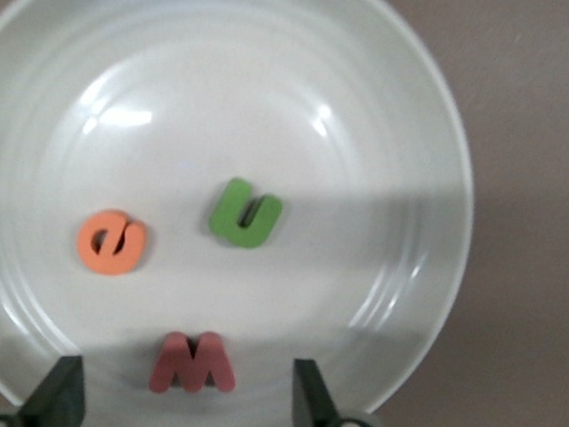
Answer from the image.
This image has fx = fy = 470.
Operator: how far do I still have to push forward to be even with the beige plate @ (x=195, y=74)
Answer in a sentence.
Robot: The forward distance from the fingertips along the tool axis to the beige plate @ (x=195, y=74) is 3.0 centimeters.
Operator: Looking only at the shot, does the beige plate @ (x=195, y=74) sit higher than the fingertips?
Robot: Yes.
